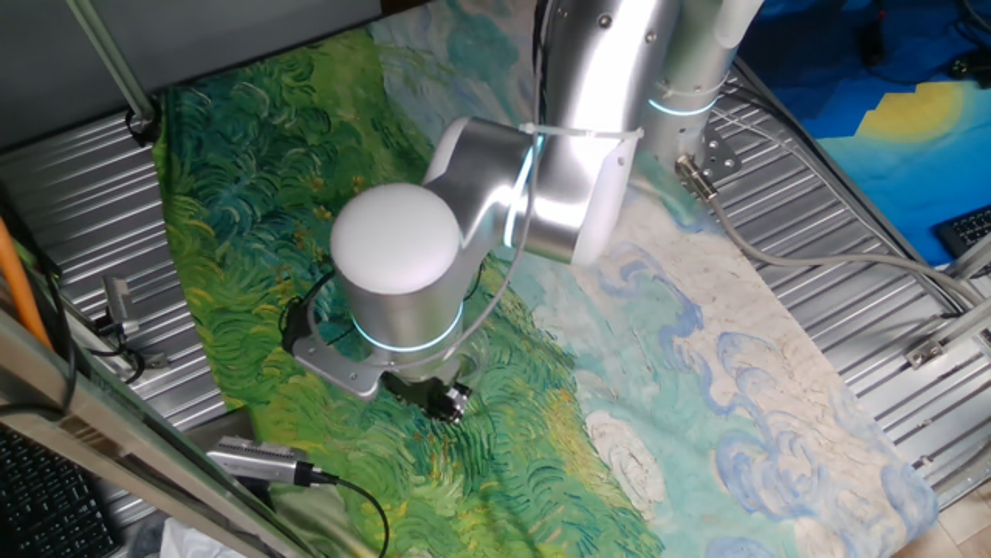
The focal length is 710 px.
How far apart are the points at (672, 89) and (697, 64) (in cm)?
5.9
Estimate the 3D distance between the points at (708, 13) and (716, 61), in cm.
9.3
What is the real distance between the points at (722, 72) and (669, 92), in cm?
7.7
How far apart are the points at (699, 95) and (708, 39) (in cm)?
10.9
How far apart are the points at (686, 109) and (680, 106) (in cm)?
1.2
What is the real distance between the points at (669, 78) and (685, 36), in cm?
7.4
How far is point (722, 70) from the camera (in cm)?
102.1
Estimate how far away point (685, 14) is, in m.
0.94
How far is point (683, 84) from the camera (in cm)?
102.9
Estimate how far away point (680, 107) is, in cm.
107.0
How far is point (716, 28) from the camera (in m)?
0.93
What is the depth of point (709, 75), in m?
1.01
